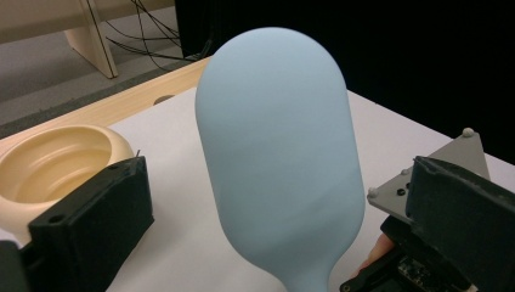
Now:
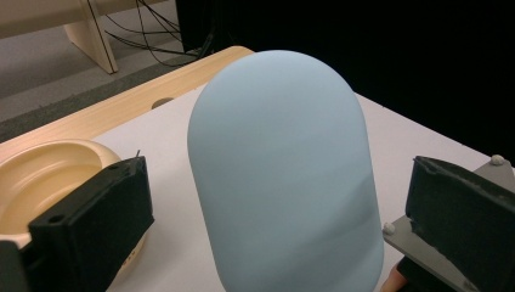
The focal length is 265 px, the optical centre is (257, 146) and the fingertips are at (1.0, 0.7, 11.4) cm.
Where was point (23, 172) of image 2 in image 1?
[36, 154]
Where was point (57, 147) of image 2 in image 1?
[69, 132]
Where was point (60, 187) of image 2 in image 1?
[71, 171]
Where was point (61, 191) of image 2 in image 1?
[72, 174]
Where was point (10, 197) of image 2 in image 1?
[24, 177]
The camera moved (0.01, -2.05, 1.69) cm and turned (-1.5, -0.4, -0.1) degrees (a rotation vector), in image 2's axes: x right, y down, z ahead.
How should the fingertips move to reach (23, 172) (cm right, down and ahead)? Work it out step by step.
Match in image 1: (36, 154)
Lens distortion: small
With the camera's turn undone = (36, 154) rotated by (1.5, 0.4, 0.1) degrees = (39, 147)
Shift in y = 147 − 172 = -25 px
Pixels from centre = 147 − 146 = 1 px
Depth = (focal length × move down − pixels from centre × move ahead) / shift = (265 × (-2.05) − 1 × 1.69) / (-25) = (-543.25 − 1.69) / (-25) = -544.94 / (-25) = 21.8 cm
Right of the camera ≈ -19.5 cm
Down from the camera ≈ 2.2 cm
Offset = (right, down, depth) − fingertips = (-19.5, 2.2, 21.8) − (1.0, 0.7, 11.4) = (-20.5, 1.5, 10.4) cm
Would the fingertips close on that exact spot? no
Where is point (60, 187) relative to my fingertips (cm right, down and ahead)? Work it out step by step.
Match in image 1: (71, 171)
Lens distortion: small
With the camera's turn undone = (71, 171) rotated by (1.5, 0.4, 0.1) degrees = (74, 164)
Shift in y = 164 − 187 = -23 px
Pixels from centre = 164 − 146 = 18 px
Depth = (focal length × move down − pixels from centre × move ahead) / shift = (265 × (-2.05) − 18 × 1.69) / (-23) = (-543.25 − 30.42) / (-23) = -573.67 / (-23) = 24.9 cm
Right of the camera ≈ -18.8 cm
Down from the camera ≈ 4.0 cm
Offset = (right, down, depth) − fingertips = (-18.8, 4.0, 24.9) − (1.0, 0.7, 11.4) = (-19.8, 3.3, 13.5) cm
Would the fingertips close on that exact spot? no
